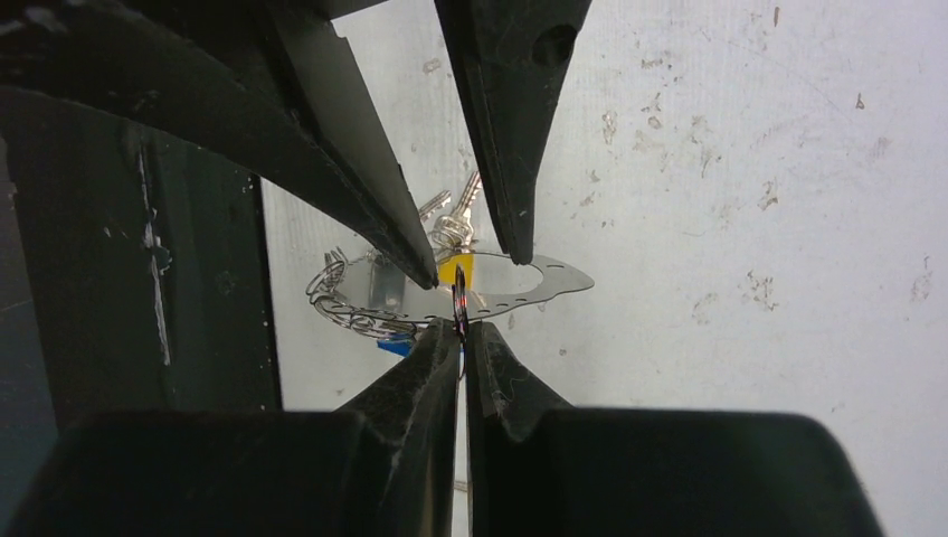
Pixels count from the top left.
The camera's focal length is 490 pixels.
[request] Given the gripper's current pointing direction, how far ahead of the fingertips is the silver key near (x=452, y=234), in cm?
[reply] About 14 centimetres.
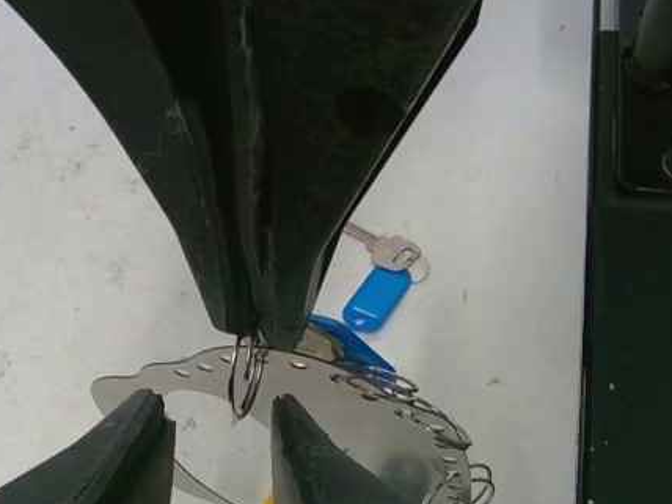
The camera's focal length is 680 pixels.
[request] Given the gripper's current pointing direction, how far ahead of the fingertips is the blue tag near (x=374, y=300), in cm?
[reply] About 16 centimetres.
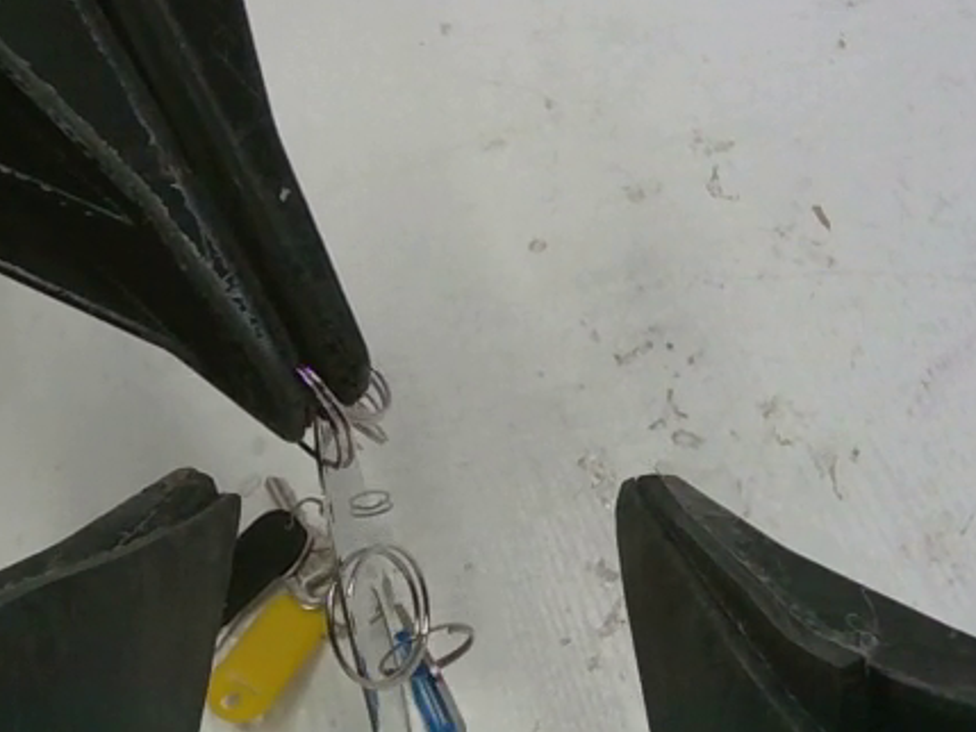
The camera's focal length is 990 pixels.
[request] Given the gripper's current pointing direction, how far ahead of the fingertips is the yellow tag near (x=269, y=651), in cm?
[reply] About 5 centimetres.
